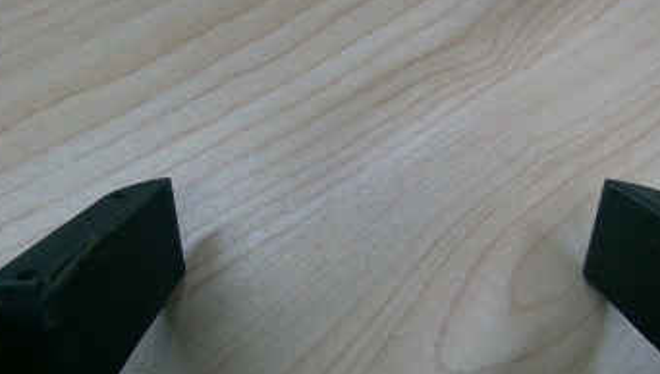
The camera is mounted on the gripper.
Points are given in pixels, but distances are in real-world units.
distance from the spot at pixel column 601, row 10 to the spot at pixel column 203, row 268 is roughly 10.2 centimetres
From the look of it, the spot at pixel column 508, row 37 is 9.1 centimetres from the camera.
The spot at pixel column 153, row 367 and the spot at pixel column 601, row 10 differ in depth, and the closer of them is the spot at pixel column 153, row 367.
Relative to the camera, the spot at pixel column 350, row 83 sits at a depth of 8.7 centimetres.
The depth of the spot at pixel column 597, row 87 is 8.5 centimetres.
Relative to the camera, the spot at pixel column 203, row 268 sits at a depth of 7.2 centimetres.
Seen from the camera, the spot at pixel column 533, row 284 lies at a depth of 6.9 centimetres.
